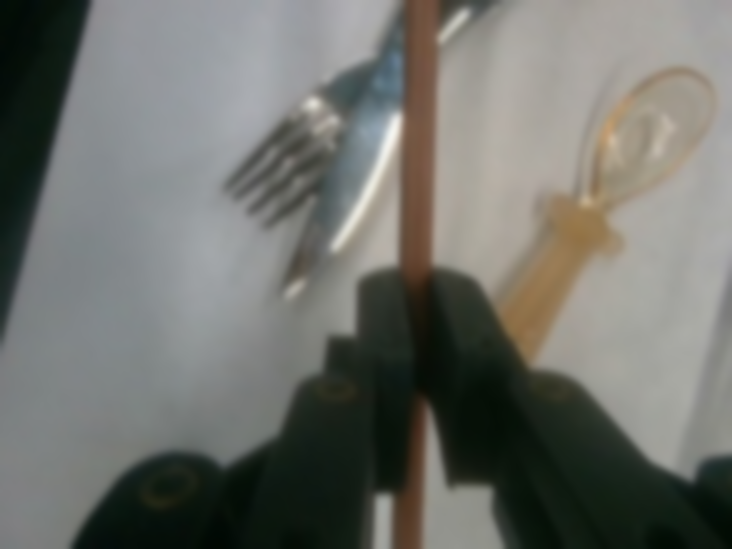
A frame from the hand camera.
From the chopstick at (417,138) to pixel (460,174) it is 7.3 centimeters.
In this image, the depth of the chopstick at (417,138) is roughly 8.4 centimeters.
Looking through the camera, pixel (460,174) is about 15.4 centimeters away.
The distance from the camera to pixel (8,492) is 13.8 centimeters.
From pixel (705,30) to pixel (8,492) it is 25.9 centimeters.
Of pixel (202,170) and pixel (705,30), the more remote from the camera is pixel (705,30).
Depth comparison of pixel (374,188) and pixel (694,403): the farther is pixel (694,403).
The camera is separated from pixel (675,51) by 16.4 centimeters.
